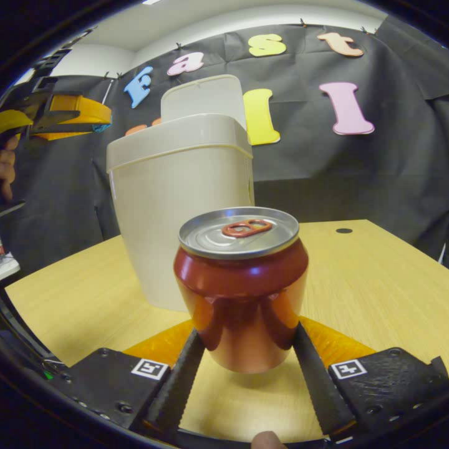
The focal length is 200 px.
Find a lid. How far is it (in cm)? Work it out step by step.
Location: (236, 232)
Opposite edges: (179, 232), (297, 232)
Size in pixels = 297 - 179 = 118 px
Actual size ≈ 5.3 cm
Depth = focal length × actual size / size in pixels = 200 × 5.3 / 118 = 9.0 cm
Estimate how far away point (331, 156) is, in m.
0.624
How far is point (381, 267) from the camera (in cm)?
32.3
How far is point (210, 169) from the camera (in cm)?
21.1
